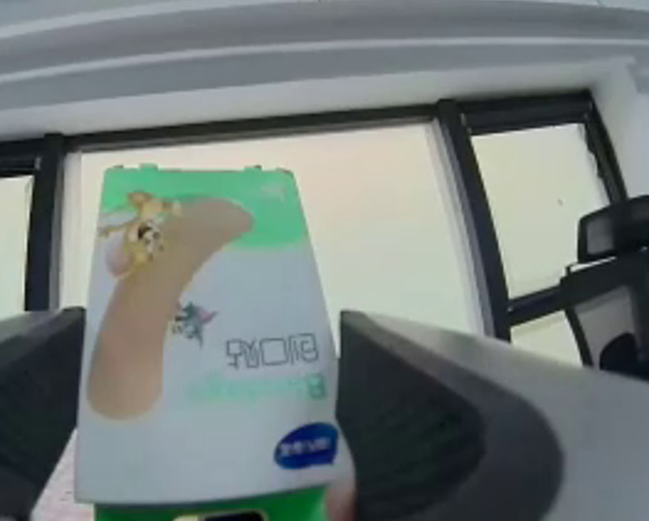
Which has more distance from the camera: the spot at pixel (452, 107) or the green-and-white cardboard package at (198, 351)? Tell me briefly.
Answer:
Probably the spot at pixel (452, 107).
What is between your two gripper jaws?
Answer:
a green and white box
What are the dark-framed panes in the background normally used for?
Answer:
letting in daylight
Estimate how far the spot at pixel (248, 322) lies from the green-and-white cardboard package at (198, 351) in the physical scene. Tell me briefly.
Answer:
Just about 0.6 in.
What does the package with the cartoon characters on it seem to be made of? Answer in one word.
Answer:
cardboard
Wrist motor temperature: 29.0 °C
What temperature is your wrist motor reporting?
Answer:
29.0 °C
Work out whether the spot at pixel (373, 216) or the spot at pixel (396, 344) is the more distant one. Tell me briefly.
Answer:
the spot at pixel (373, 216)
Is the spot at pixel (336, 438) more distant from the camera than 5 in? Yes or no?
Answer:
no
